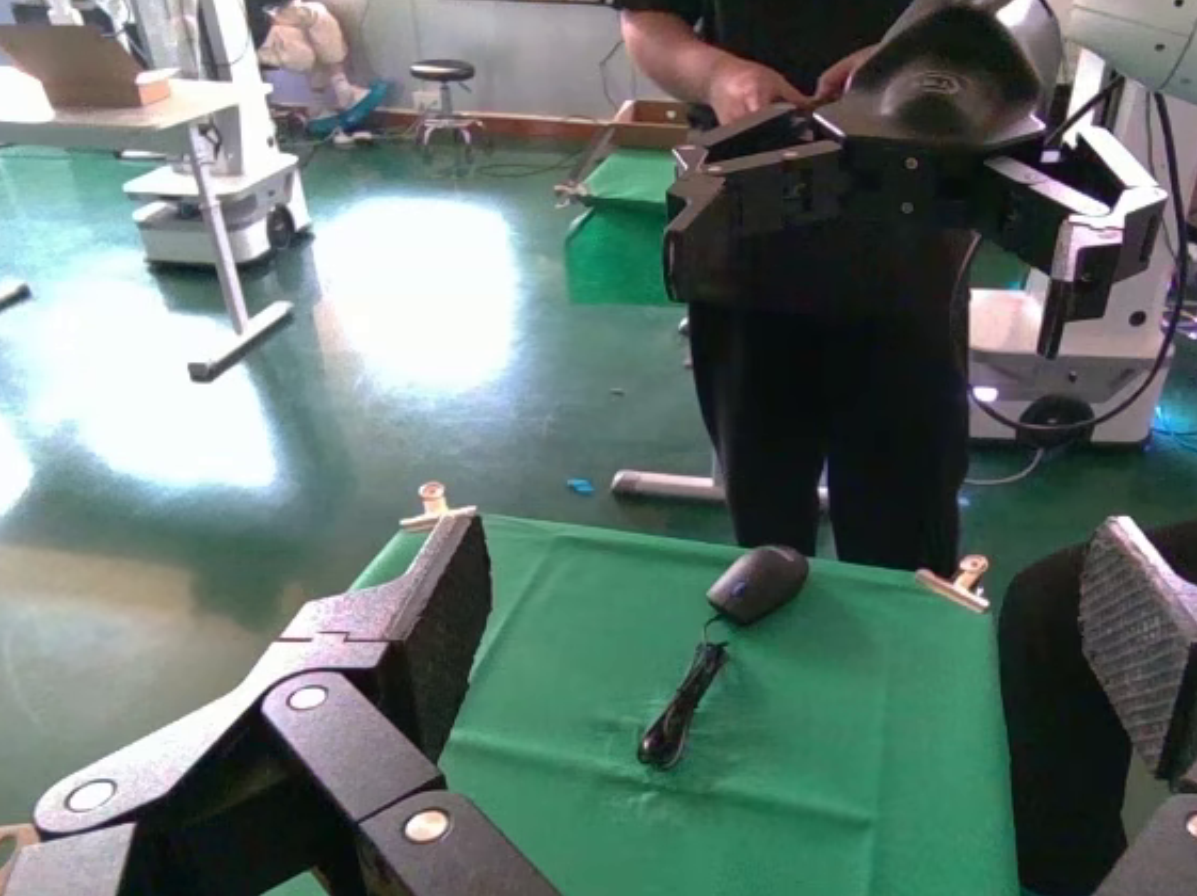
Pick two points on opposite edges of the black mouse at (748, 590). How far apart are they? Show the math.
Real size ~ 8.7 cm
Endpoints: (720, 612), (797, 554)
Size in the image = sqrt((797 - 720)**2 + (612 - 554)**2) = 96 px
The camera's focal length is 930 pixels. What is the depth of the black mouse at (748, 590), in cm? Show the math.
Distance = focal length * real size / size in the image = 930 * 8.7 / 96 = 84.3 cm
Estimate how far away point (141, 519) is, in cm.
219.7
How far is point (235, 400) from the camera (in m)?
2.678
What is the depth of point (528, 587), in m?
0.830
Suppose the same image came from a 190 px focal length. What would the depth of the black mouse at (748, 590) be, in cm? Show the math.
Distance = focal length * real size / size in the image = 190 * 8.7 / 96 = 17.2 cm
